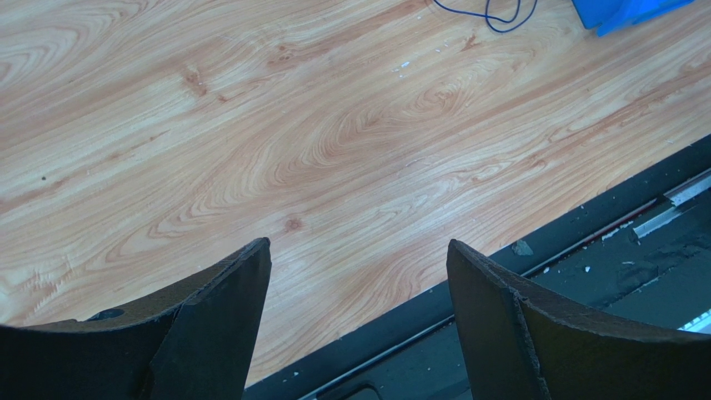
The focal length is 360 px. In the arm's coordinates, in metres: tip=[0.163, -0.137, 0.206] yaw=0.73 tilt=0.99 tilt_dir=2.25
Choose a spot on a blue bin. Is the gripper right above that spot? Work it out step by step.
Blue bin: at (598, 17)
Spot straight below the gripper: (345, 247)
Error right in the picture ≈ 0.257 m
Error up in the picture ≈ 0.237 m
Picture right, in the arm's axes = (cos(yaw), sin(yaw)) = (cos(0.73), sin(0.73)) = (0.745, 0.667)
Picture up, in the arm's axes = (-sin(yaw), cos(yaw)) = (-0.667, 0.745)
Move = error right × picture right + error up × picture up = 0.257 × (0.745, 0.667) + 0.237 × (-0.667, 0.745) = (0.033, 0.348) m
Target = tip + move = (0.163, -0.137) + (0.033, 0.348) = (0.196, 0.211) m
Distance to move = √(0.033² + 0.348²) = 0.350 m
Lined up (within 0.02 m)? 0.350 ≥ 0.02, so no
